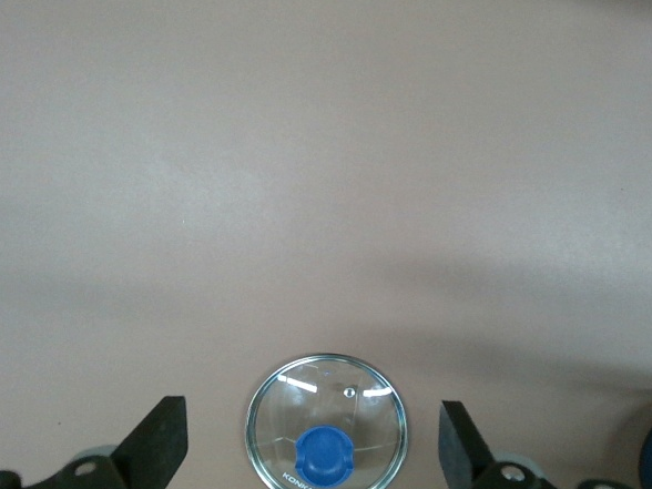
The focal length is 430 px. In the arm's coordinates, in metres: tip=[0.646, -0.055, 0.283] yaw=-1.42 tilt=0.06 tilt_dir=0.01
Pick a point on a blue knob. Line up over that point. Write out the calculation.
Blue knob: pixel (323, 448)
Going straight down, the gripper lands at: (329, 312)
Gap right in the picture ≈ -0.007 m
Gap up in the picture ≈ -0.123 m
Picture right, in the arm's axes = (cos(yaw), sin(yaw)) = (cos(-1.42), sin(-1.42)) = (0.150, -0.989)
Picture up, in the arm's axes = (-sin(yaw), cos(yaw)) = (0.989, 0.150)
Move = gap right × picture right + gap up × picture up = -0.007 × (0.150, -0.989) + (-0.123) × (0.989, 0.150) = (-0.123, -0.012) m
Target = tip + move = (0.646, -0.055) + (-0.123, -0.012) = (0.523, -0.067) m
Distance to move = √((-0.123)² + (-0.012)²) = 0.124 m
Lined up before the move (within 0.02 m)? 0.124 ≥ 0.02, so no
